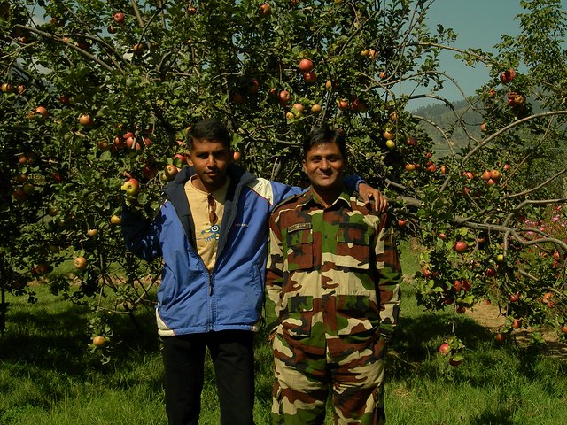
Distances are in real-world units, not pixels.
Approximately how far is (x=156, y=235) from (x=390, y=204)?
172 cm

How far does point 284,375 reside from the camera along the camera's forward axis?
6.91 feet

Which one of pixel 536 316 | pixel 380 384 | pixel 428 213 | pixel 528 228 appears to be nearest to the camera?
pixel 380 384

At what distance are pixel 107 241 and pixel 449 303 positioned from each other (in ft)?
7.87

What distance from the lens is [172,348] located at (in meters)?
2.24

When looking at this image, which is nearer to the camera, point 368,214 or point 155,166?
point 368,214

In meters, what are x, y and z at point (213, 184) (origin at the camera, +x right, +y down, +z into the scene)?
(-0.31, -0.12, 2.29)

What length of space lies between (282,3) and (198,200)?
194cm

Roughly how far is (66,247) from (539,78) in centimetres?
396

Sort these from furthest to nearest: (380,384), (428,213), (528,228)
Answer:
(528,228), (428,213), (380,384)

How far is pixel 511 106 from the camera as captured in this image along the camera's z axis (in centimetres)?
386

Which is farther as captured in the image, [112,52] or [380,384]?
[112,52]

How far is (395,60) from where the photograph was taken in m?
4.14

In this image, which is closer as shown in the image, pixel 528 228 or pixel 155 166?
pixel 155 166

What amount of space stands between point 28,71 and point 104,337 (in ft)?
7.47

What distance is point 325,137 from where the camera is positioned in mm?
2135

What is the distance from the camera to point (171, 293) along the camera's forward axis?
2.25 meters

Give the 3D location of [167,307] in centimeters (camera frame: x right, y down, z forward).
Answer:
(-51, 42, 226)

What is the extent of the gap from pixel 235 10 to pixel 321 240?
1.45 m

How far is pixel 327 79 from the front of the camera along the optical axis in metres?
3.49

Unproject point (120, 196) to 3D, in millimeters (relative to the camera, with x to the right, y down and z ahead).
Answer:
(-758, -76, 2398)

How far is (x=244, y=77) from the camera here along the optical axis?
3.48 m

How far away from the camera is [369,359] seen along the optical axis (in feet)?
6.70
